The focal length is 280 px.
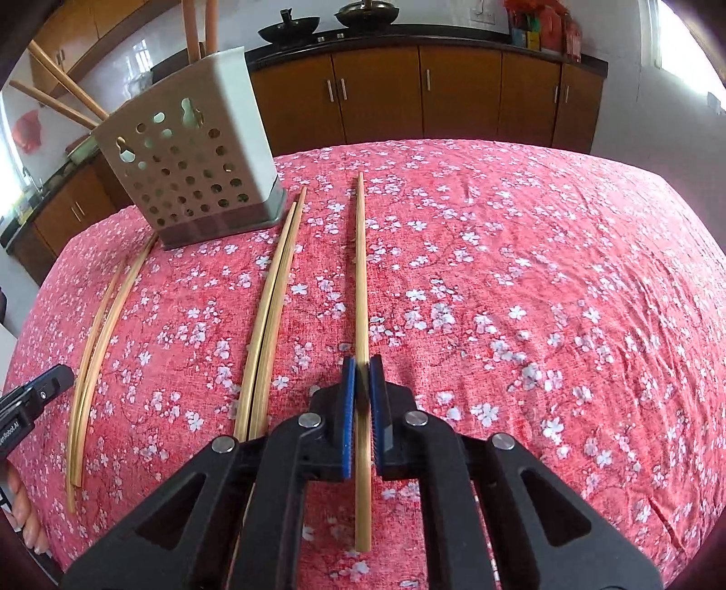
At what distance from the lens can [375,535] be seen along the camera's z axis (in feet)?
0.270

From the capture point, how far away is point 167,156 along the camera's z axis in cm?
14.8

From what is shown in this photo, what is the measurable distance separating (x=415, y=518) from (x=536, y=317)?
119 mm

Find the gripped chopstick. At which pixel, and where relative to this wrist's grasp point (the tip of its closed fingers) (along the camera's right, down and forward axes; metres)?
(361, 272), offset (-0.002, -0.050, 0.036)

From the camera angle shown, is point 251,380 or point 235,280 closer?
point 251,380

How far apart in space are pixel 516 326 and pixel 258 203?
0.194 meters

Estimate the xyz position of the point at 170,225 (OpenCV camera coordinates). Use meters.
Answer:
(-0.171, -0.062, 0.202)

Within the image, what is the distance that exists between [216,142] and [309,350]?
0.149 m

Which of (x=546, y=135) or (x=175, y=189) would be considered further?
(x=546, y=135)

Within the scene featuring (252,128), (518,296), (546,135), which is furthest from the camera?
(546,135)

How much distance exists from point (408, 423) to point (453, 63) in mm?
1401

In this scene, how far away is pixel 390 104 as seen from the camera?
105.5 cm

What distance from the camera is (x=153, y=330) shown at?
0.161 m

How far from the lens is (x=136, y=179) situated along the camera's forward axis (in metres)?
0.157

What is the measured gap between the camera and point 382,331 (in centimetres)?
14.3

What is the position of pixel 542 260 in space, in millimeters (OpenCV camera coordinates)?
(122, -24, 161)

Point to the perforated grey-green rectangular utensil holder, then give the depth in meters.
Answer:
(195, 182), 0.172 meters

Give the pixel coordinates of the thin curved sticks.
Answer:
(100, 346)

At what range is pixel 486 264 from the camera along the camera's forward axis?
164 mm

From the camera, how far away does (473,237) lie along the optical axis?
0.180 m
